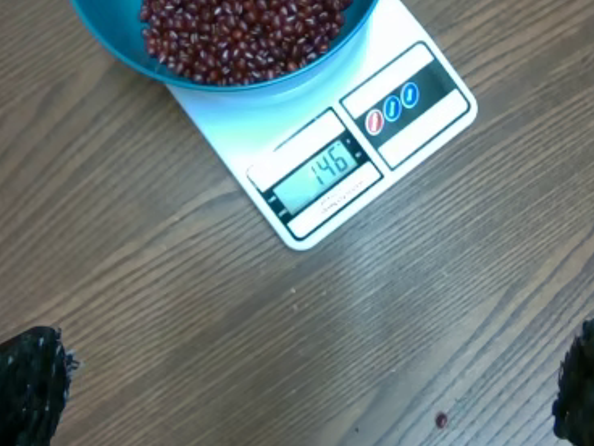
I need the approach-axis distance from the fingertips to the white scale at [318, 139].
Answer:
Approximately 23.4cm
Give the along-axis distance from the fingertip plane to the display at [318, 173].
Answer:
Approximately 22.6cm
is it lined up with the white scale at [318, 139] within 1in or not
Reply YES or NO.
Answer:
NO
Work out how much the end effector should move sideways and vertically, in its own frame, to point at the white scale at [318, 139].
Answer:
0.3cm to the left and 5.4cm down
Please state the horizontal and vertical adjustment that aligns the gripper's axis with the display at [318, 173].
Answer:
0.3cm to the left and 7.4cm down
